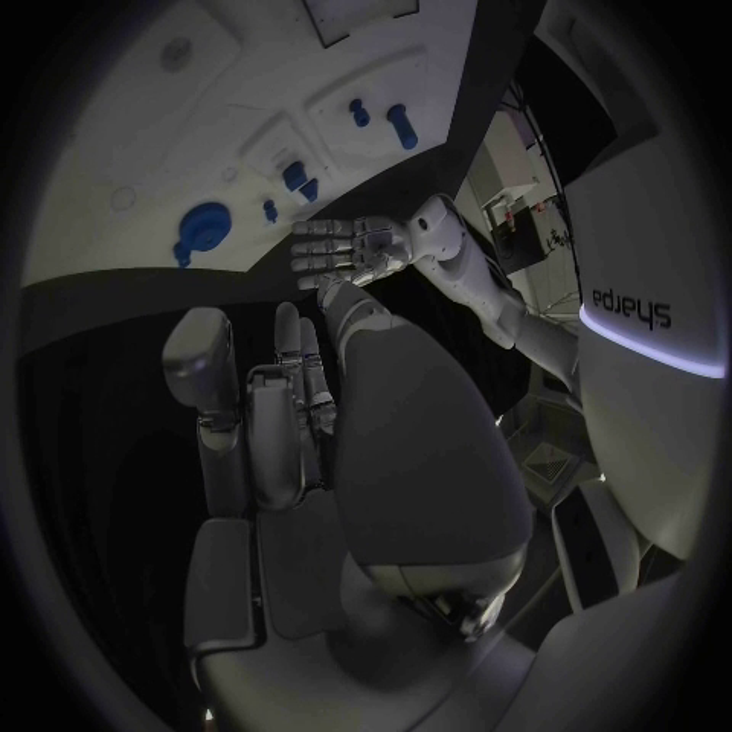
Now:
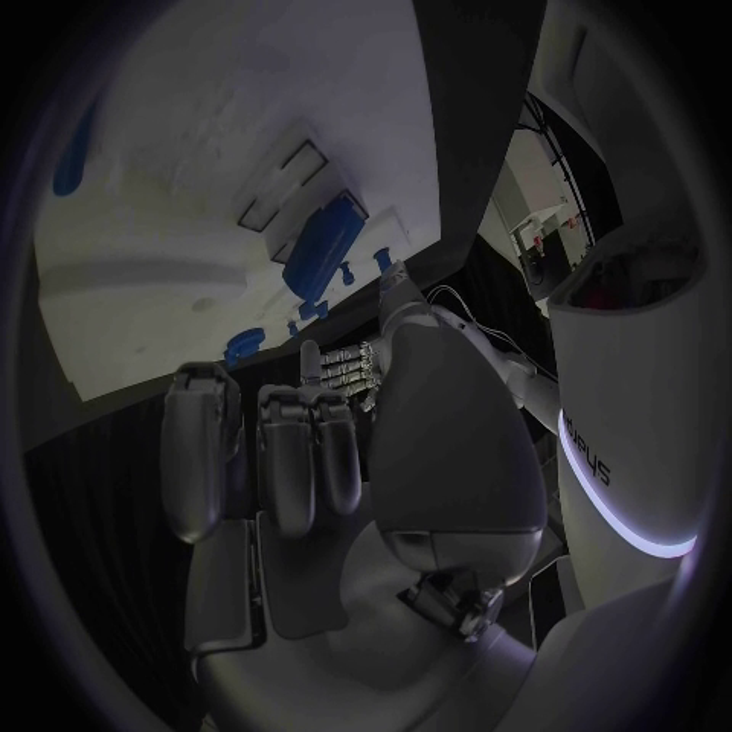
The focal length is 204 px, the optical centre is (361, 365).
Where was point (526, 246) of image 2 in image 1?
[498, 221]
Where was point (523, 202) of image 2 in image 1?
[497, 177]
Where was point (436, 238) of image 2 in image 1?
[441, 141]
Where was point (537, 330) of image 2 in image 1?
hidden
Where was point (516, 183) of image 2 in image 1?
[490, 160]
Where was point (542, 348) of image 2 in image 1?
hidden
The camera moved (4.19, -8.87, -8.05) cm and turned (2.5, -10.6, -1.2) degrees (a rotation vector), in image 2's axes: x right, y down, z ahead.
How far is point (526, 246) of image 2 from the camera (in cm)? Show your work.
Same point in image 1: (498, 221)
Lens distortion: too large to triangulate
Depth: about 103.8 cm
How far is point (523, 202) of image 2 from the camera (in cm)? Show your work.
Same point in image 1: (497, 177)
Lens distortion: too large to triangulate
Depth: about 82.0 cm
